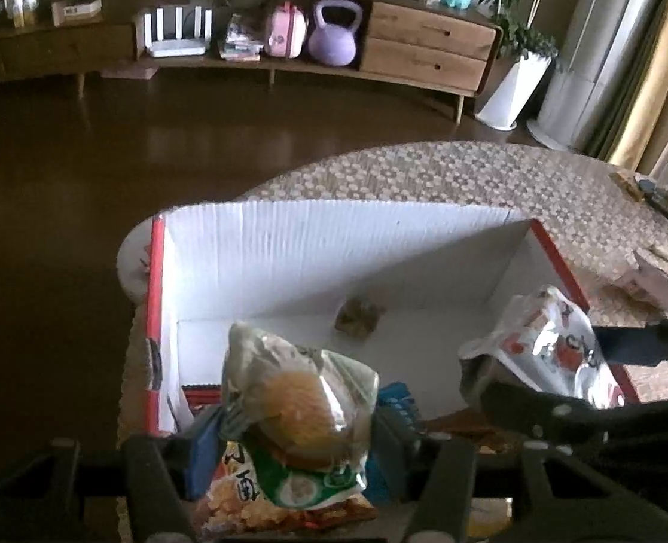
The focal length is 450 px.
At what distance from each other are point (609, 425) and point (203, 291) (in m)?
0.266

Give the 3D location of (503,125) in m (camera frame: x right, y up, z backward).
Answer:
(0.757, 0.658, -1.811)

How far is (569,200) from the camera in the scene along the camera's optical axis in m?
0.574

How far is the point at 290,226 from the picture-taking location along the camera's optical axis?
0.287 meters

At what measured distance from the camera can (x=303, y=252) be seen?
0.998ft

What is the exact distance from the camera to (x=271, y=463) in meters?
0.127

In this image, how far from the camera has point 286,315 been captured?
34.3 centimetres

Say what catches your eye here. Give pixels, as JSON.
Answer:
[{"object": "clear-wrapped bun packet", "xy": [301, 406]}]

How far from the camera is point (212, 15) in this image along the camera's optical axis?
4.894 ft

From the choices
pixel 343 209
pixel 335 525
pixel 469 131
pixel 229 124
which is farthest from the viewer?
pixel 469 131

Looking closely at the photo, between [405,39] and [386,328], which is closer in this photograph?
[386,328]

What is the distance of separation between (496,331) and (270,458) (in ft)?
0.365

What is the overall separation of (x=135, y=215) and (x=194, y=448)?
3.786ft

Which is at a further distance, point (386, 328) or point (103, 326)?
point (103, 326)

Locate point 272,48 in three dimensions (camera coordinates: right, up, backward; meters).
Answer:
(-0.211, 0.824, -1.485)

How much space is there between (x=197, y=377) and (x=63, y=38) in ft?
5.368

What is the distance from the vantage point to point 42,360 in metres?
0.795

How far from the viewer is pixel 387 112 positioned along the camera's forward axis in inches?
66.63
